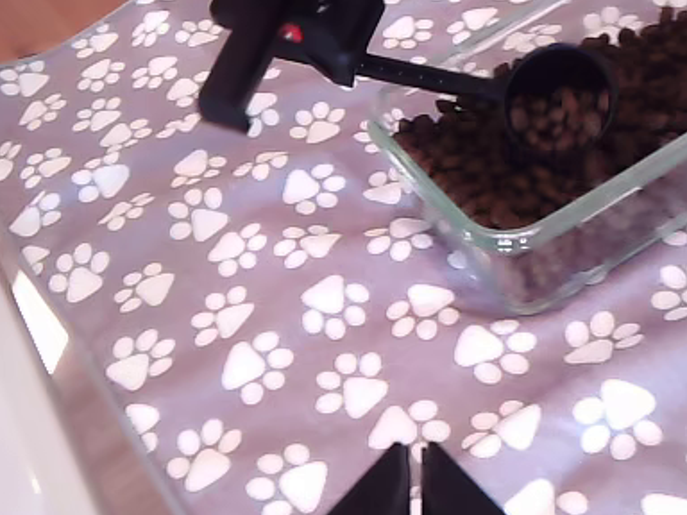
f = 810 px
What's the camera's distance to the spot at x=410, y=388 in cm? 33.7
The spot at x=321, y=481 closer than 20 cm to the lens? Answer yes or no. No
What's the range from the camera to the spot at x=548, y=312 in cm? 34.0
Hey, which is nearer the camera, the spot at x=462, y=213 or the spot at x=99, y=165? spot at x=462, y=213
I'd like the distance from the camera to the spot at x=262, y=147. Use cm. 46.8
